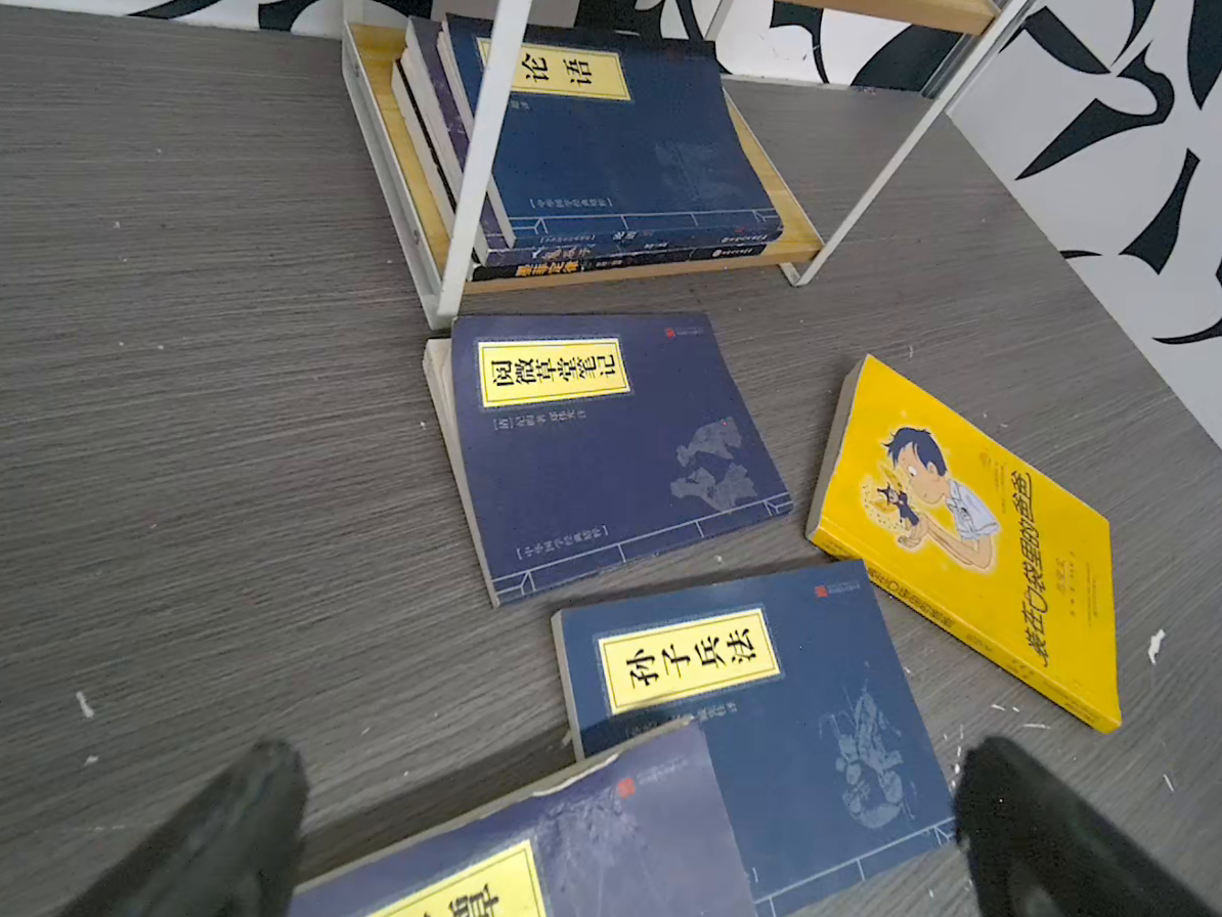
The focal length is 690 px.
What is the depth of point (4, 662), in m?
0.237
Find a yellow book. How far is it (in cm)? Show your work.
Pixel: (974, 538)
Opposite edges: (830, 441), (1114, 629)
Span in pixels = sqrt((1114 - 830)**2 + (629 - 441)**2) = 341 px
Real span ~ 21.4 cm
Depth = focal length * real span / span in pixels = 690 * 21.4 / 341 = 43.3 cm
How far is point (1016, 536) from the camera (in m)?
0.446
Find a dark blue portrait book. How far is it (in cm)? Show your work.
Pixel: (565, 910)
Opposite edges: (320, 878), (743, 878)
Span in pixels = 743 - 320 = 423 px
Real span ~ 15.5 cm
Depth = focal length * real span / span in pixels = 690 * 15.5 / 423 = 25.3 cm
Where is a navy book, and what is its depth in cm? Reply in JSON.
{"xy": [770, 654], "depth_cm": 34.0}
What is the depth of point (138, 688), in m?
0.247
